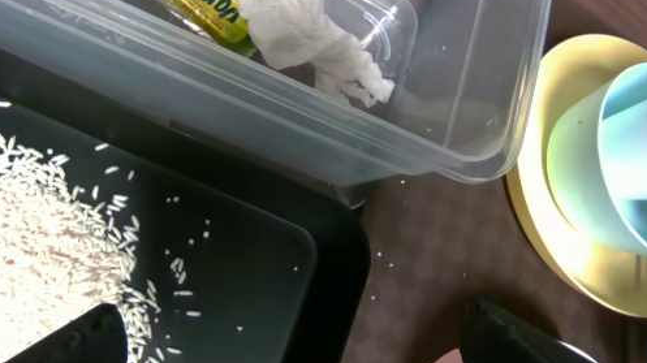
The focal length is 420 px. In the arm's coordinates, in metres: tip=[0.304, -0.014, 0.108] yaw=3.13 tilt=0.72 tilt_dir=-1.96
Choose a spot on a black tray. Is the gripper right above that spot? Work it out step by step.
Black tray: at (281, 228)
Spot straight below the gripper: (212, 290)
Gap right in the image: about 0.033 m
Gap up in the image: about 0.030 m
Image right, in the arm's axes = (cos(yaw), sin(yaw)) = (cos(3.13), sin(3.13)) = (-1.000, 0.012)
Image up, in the arm's axes = (-sin(yaw), cos(yaw)) = (-0.012, -1.000)
Move = gap right * image right + gap up * image up = 0.033 * (-1.000, 0.012) + 0.030 * (-0.012, -1.000) = (-0.033, -0.030) m
Target = tip + move = (0.304, -0.014) + (-0.033, -0.030) = (0.271, -0.044) m
Length of the move = sqrt((-0.033)^2 + (-0.030)^2) = 0.045 m
Lined up (within 0.02 m)? 0.045 >= 0.02, so no
